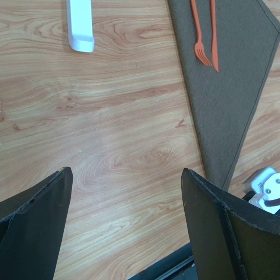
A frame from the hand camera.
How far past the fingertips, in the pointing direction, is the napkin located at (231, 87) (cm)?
32.3 cm

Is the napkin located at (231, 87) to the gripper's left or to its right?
right

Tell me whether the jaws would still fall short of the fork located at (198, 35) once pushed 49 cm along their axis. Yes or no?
no

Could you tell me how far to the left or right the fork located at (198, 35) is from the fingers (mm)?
126 mm to the right

